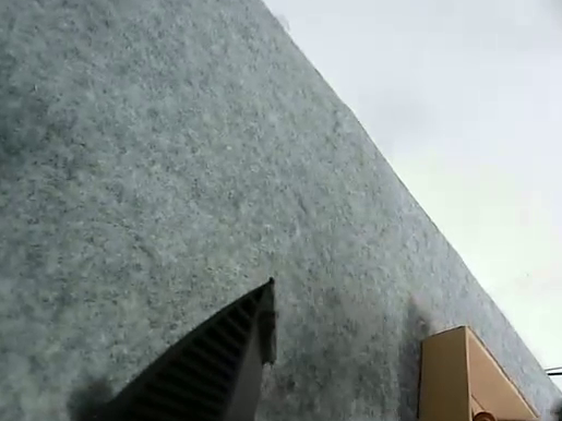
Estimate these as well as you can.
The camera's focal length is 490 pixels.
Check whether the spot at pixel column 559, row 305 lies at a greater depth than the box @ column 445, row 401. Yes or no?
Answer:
yes
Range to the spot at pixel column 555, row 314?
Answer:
~63.7cm
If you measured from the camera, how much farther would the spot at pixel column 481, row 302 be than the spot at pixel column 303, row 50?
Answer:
~12.3cm
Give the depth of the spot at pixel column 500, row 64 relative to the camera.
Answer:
~44.3cm
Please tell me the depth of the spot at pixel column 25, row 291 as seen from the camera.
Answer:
~18.4cm
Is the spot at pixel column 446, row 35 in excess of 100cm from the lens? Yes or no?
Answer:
no
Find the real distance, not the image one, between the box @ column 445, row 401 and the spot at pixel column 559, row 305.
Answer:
~36.7cm
